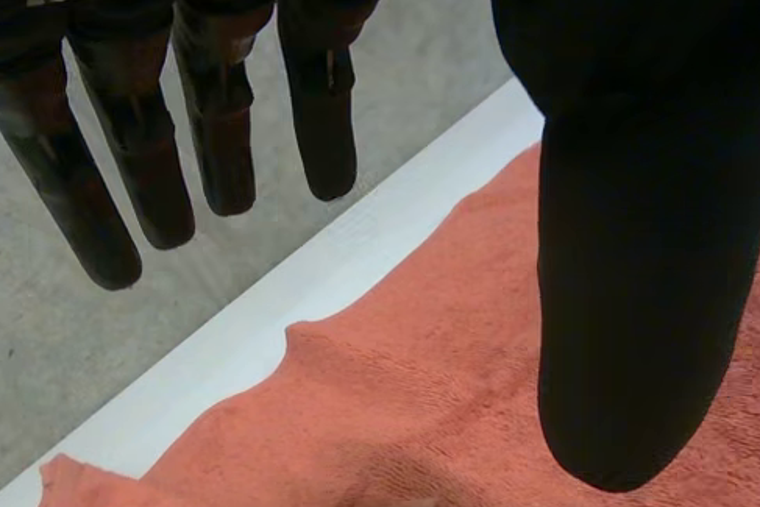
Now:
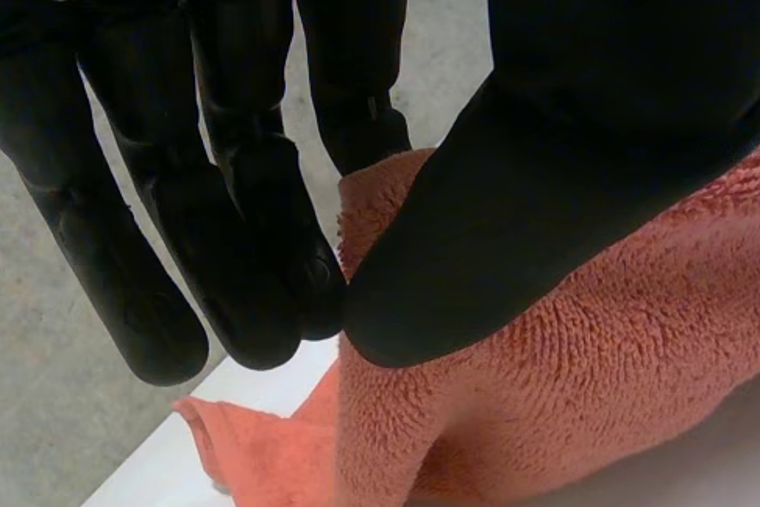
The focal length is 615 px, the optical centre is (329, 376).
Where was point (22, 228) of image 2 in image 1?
out of view
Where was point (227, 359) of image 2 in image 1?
[107, 405]
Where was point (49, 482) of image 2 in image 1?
out of view
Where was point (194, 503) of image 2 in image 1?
out of view
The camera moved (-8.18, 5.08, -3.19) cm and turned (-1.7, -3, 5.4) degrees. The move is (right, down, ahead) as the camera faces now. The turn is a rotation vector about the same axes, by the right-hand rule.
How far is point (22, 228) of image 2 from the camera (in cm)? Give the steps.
In image 1: out of view, so can't triangulate
Depth ≈ 58.8 cm
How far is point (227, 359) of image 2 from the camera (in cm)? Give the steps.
In image 1: (107, 405)
Lens distortion: small
Corrected for the turn = (107, 405) rotated by (1.7, 3, -5.4) degrees = (146, 405)
Disparity in x = 146 - 227 = -81 px
Pixels from centre = 146 - 329 = -183 px
Depth = (focal length * move right - pixels from centre * move ahead) / disparity = (615 * (-8.18) - (-183) * (-3.19)) / (-81) = (-5030.7 - 583.77) / (-81) = -5614.47 / (-81) = 69.3 cm
